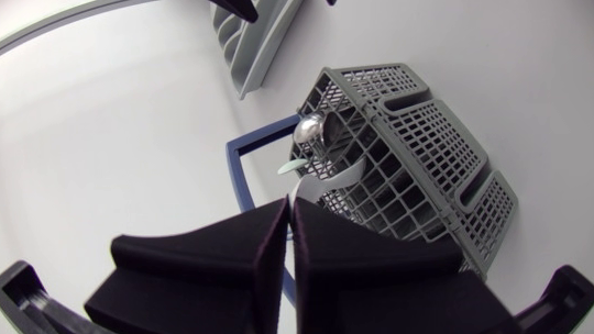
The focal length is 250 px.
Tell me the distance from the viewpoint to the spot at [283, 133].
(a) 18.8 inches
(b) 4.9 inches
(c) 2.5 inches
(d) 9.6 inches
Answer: (d)
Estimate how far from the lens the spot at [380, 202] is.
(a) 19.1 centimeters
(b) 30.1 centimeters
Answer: (a)
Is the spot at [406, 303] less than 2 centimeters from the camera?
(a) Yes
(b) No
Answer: (b)
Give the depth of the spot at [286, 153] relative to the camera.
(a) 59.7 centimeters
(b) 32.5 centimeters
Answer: (a)
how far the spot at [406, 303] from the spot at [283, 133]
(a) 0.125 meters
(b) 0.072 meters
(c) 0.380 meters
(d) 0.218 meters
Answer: (d)
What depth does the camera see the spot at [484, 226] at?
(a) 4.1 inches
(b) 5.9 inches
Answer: (b)
